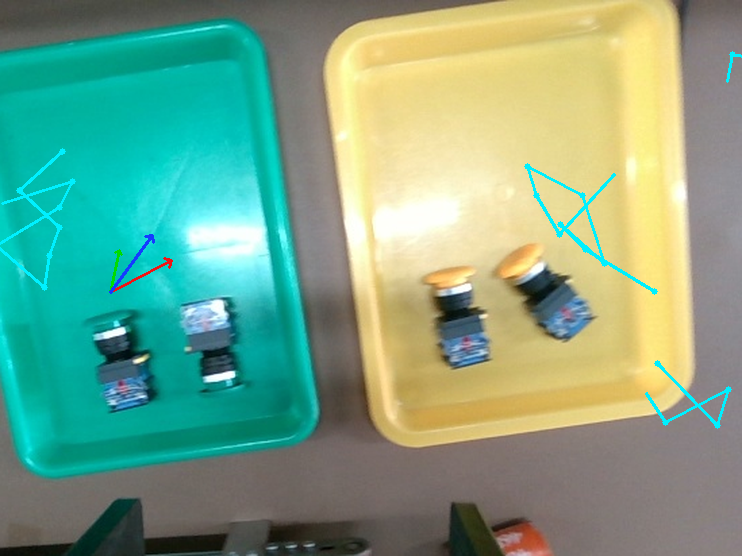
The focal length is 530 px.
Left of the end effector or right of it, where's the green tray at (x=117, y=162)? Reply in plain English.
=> To line up with the green tray at (x=117, y=162), the gripper must shift left.
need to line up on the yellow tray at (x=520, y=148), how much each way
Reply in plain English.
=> Aligning the claw with the yellow tray at (x=520, y=148) in the gripper frame takes 16.5 centimetres to the right and 17.3 centimetres up.
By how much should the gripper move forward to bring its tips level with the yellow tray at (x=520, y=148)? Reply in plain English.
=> The approach-axis offset between the TCP and the yellow tray at (x=520, y=148) is 28.2 centimetres.
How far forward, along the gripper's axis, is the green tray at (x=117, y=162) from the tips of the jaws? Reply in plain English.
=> Depth-wise, along the approach, the green tray at (x=117, y=162) lies in front of the fingers by 28.4 centimetres.
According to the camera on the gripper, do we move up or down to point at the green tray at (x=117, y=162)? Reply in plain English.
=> The gripper, to aim squarely at the green tray at (x=117, y=162), must move in the image up.
